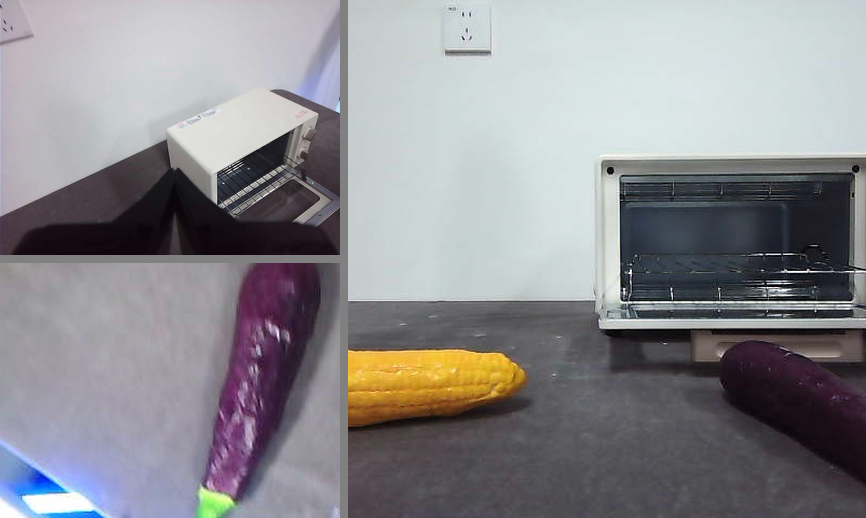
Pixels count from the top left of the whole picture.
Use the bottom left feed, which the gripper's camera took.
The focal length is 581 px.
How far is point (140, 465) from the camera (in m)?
0.371
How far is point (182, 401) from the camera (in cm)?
36.3
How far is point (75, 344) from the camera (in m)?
0.387
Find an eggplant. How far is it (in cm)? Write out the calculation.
Location: (257, 379)
Endpoints: (225, 380), (288, 393)
Apparent span = √((288 − 225)² + (393 − 380)²) = 64 px
Actual span ≈ 3.5 cm
Depth = focal length × actual span / apparent span = 581 × 3.5 / 64 = 31.8 cm
